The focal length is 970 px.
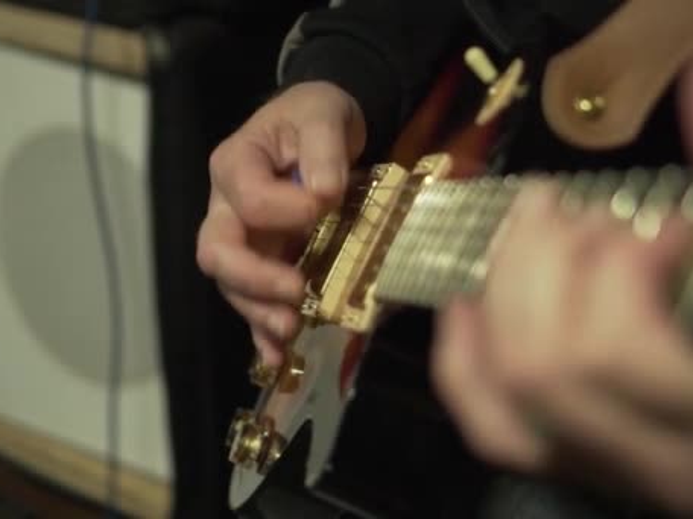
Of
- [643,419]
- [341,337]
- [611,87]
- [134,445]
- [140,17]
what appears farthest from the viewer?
[134,445]

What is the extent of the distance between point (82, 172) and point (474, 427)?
0.68 metres

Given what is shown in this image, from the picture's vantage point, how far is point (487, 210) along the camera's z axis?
0.41 metres

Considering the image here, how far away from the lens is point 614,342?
27 cm

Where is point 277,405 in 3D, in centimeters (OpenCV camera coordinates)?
(-4, 9, 59)

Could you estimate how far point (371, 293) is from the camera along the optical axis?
51 centimetres

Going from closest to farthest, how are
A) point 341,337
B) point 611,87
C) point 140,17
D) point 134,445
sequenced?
1. point 611,87
2. point 341,337
3. point 140,17
4. point 134,445

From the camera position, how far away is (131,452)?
1.02 meters

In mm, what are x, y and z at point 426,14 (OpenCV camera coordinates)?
(55, -168, 668)

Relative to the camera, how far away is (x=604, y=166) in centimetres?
48

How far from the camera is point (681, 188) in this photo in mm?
316

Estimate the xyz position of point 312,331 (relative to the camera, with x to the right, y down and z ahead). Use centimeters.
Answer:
(-2, 4, 56)

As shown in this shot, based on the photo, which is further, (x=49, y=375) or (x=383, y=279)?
(x=49, y=375)

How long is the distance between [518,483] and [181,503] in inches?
22.7

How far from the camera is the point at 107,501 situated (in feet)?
3.40

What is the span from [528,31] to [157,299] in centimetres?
45

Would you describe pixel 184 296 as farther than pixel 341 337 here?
Yes

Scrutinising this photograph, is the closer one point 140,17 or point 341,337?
point 341,337

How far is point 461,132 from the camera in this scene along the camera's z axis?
1.96ft

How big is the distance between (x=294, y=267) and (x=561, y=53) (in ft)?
0.59

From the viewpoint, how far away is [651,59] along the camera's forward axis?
16.3 inches

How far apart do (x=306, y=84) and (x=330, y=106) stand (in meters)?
0.04

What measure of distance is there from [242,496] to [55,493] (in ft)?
1.80
